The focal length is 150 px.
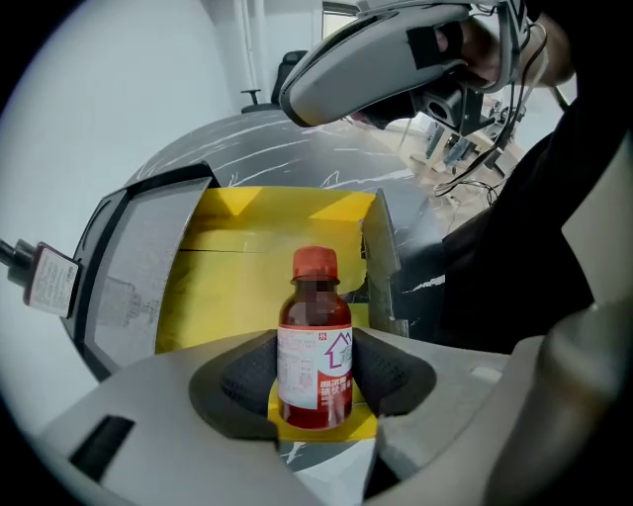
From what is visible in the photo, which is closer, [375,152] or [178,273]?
[178,273]

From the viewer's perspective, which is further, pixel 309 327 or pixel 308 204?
pixel 308 204

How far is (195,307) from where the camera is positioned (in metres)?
0.12

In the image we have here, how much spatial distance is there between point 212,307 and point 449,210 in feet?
5.76

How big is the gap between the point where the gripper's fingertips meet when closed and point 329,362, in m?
0.04

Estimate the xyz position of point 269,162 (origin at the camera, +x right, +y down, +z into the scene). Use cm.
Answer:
(-7.8, -15.4, 22.2)

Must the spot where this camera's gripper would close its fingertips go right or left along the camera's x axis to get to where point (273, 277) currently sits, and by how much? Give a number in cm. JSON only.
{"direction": "left", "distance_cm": 4.8}

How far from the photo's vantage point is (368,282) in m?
0.14

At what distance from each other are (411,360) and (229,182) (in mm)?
279

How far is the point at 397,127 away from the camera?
71.10 inches

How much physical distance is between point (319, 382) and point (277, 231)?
13.9 centimetres

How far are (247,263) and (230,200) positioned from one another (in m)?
0.07

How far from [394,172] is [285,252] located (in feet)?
0.75

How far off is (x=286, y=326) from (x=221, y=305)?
86mm

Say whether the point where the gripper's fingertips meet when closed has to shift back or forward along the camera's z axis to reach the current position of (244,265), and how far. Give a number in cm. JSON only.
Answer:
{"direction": "forward", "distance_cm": 3.1}

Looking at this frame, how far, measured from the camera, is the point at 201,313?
117 mm

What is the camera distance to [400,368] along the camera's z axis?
1.91 inches

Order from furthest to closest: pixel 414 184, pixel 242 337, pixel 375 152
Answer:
pixel 375 152 → pixel 414 184 → pixel 242 337

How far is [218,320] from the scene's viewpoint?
0.12 m

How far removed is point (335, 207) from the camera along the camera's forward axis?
0.15 meters

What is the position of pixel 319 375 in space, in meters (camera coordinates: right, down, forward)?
(0.002, 0.062, 0.064)

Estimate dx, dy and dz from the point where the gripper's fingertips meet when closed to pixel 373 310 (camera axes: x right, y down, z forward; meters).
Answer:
(0.042, -0.004, 0.011)

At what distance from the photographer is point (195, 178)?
0.380 feet

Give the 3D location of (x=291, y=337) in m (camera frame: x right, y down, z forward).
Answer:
(-0.013, 0.045, 0.073)

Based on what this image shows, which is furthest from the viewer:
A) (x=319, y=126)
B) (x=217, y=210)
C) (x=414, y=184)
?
(x=319, y=126)

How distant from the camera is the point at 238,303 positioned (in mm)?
125

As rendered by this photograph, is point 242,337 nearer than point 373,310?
Yes
